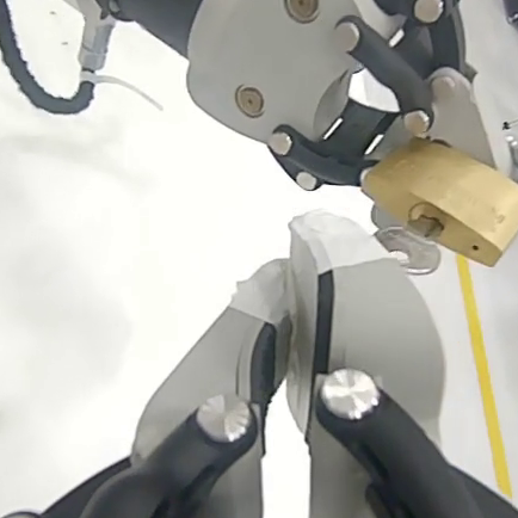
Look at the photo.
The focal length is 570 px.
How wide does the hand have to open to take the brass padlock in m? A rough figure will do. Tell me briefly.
About 0.03 metres, judging by the image.
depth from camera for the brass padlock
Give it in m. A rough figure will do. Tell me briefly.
Its depth is about 0.18 metres.
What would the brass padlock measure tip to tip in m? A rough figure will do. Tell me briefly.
Around 0.05 metres, longest side.
